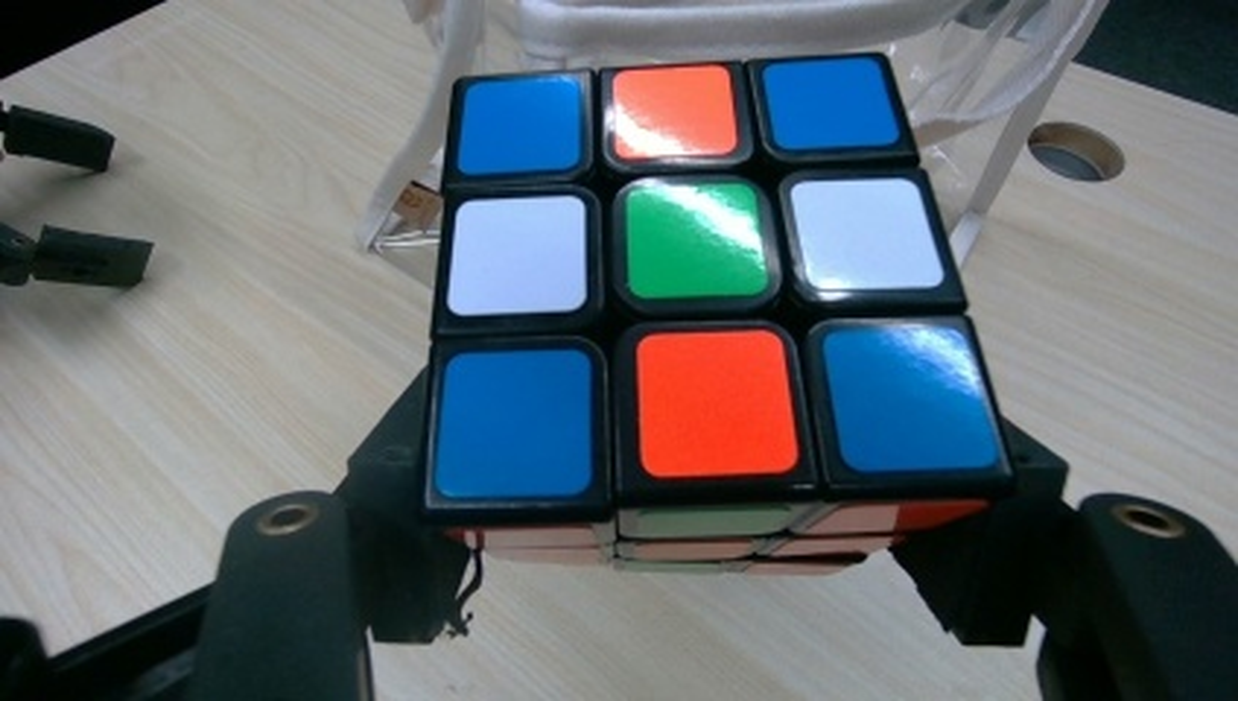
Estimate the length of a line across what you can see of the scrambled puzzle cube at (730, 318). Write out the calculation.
Physical span ≈ 5.9 cm
Edges: (432, 335), (966, 305)
Span in the image = √((966 - 432)² + (335 - 305)²) = 535 px
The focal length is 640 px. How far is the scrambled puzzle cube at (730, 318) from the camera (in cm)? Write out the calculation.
Distance from the camera = focal length · physical span / span in the image = 640 · 5.9 / 535 = 7.1 cm
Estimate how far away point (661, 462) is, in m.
0.063
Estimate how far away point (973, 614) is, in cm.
7.2
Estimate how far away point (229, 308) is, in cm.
29.4
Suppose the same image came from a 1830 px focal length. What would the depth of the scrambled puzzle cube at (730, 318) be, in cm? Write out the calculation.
Distance from the camera = focal length · physical span / span in the image = 1830 · 5.9 / 535 = 20.2 cm
